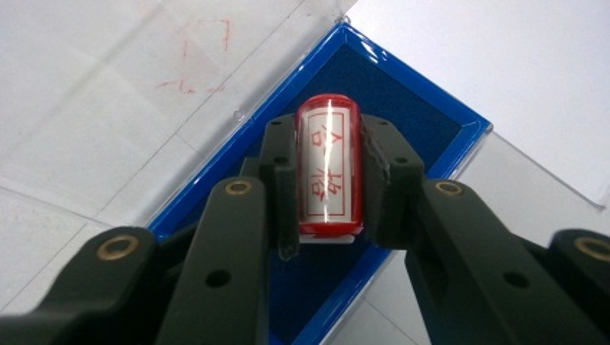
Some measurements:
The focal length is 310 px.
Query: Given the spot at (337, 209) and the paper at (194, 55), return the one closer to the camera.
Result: the spot at (337, 209)
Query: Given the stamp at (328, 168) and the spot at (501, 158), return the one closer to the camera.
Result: the stamp at (328, 168)
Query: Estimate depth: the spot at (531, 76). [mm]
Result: ~154mm
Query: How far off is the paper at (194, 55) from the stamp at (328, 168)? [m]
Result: ~0.111m
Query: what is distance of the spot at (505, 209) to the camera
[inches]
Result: ~5.5in
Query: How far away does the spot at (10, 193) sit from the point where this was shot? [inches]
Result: ~6.0in
